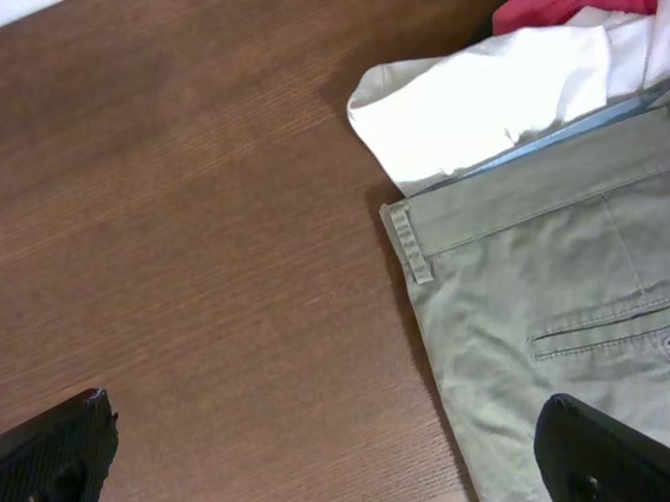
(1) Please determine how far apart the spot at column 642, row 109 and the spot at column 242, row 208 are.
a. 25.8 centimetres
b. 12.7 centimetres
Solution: a
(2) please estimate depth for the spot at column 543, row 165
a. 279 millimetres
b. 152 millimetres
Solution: a
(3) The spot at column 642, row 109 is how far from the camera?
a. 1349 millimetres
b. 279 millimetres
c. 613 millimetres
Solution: b
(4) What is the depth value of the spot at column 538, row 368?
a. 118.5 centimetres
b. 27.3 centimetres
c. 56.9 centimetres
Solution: b
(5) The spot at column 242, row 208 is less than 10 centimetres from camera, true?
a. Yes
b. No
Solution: b
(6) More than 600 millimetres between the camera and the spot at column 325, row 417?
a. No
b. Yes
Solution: a
